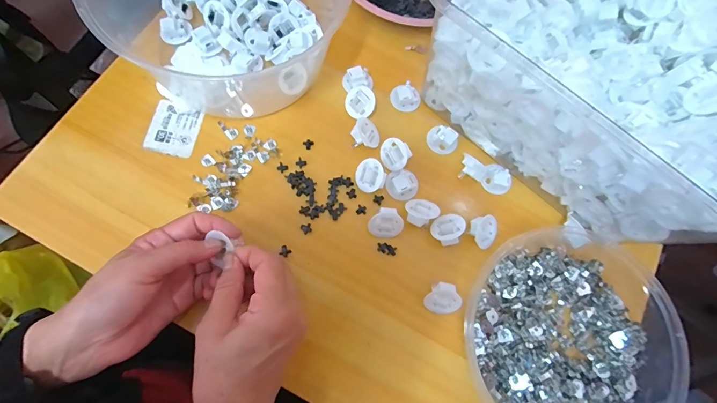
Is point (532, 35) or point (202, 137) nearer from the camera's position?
point (532, 35)

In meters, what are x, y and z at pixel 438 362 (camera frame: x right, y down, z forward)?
(0.072, 0.145, 0.331)

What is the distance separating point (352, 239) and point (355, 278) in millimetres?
37

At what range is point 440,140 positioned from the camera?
382mm

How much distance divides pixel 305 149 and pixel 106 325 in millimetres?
220

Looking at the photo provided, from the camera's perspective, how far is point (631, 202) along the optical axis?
0.970 feet

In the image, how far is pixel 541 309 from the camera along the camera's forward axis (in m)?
0.34

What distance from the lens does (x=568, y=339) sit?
34.0 cm

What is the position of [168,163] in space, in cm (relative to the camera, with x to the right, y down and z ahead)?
(-18.9, -3.8, 36.5)

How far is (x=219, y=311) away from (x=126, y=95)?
10.51 inches

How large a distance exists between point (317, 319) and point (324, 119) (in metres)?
0.20

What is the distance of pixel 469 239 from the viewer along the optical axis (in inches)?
13.92

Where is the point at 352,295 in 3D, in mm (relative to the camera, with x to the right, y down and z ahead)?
(-6, 88, 344)

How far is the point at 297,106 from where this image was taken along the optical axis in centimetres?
39.0

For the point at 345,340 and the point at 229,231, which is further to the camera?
the point at 345,340

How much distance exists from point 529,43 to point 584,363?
11.56 inches

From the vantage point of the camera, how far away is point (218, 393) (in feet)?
0.76

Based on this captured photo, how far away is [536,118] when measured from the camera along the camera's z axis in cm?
29.8

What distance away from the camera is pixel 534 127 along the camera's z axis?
0.30 metres

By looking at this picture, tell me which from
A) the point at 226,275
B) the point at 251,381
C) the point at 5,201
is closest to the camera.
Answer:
the point at 251,381

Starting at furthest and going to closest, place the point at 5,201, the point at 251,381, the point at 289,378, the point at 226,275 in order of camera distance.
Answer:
1. the point at 5,201
2. the point at 289,378
3. the point at 226,275
4. the point at 251,381

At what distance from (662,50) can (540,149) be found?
151mm

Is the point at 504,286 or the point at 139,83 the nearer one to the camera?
the point at 504,286
